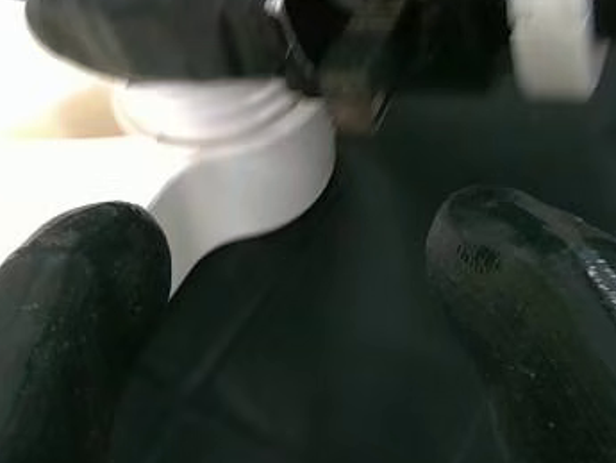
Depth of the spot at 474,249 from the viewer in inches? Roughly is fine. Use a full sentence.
Seen from the camera, the spot at 474,249 lies at a depth of 4 in.
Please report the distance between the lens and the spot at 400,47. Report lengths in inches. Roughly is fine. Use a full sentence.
From the look of it, the spot at 400,47 is 5 in from the camera.
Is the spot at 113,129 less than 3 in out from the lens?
Nope.
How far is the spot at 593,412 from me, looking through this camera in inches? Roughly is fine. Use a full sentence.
In this image, the depth of the spot at 593,412 is roughly 3 in.
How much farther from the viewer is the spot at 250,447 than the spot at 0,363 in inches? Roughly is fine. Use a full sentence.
The spot at 250,447 is farther from the camera than the spot at 0,363 by 4 in.
